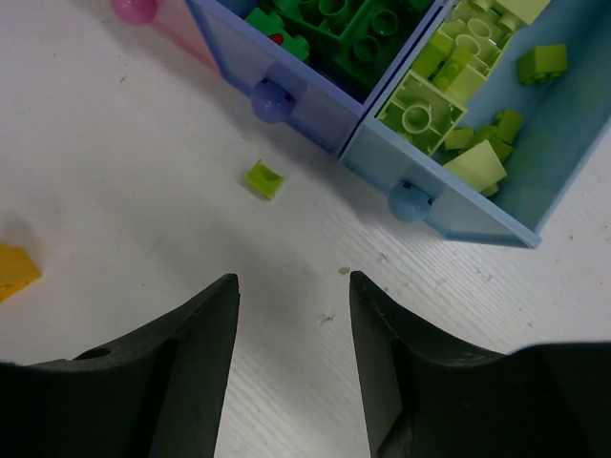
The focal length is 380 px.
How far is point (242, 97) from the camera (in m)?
0.198
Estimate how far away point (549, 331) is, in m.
0.204
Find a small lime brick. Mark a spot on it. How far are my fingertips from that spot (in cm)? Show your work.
Where the fingertips would meet: at (294, 280), depth ~ 14.9 cm
Small lime brick: at (265, 181), depth ~ 18.3 cm
Ahead = object depth - fingertip depth = 18.3 - 14.9 = 3.4 cm
Right of the fingertips ~ -1.5 cm
Down from the fingertips ~ -4.3 cm
Straight-line distance = sqrt(ahead**2 + right**2 + down**2) = sqrt(3.4**2 + (-1.5)**2 + (-4.3)**2) = 5.7 cm
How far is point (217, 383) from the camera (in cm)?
11.1
